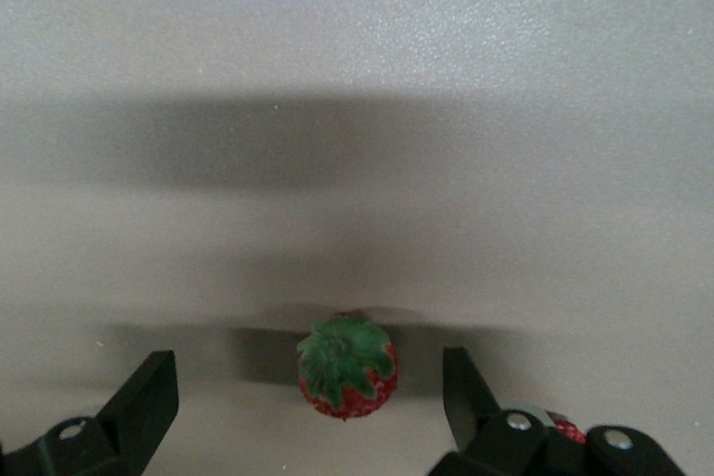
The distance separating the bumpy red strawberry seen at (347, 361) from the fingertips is two centimetres.
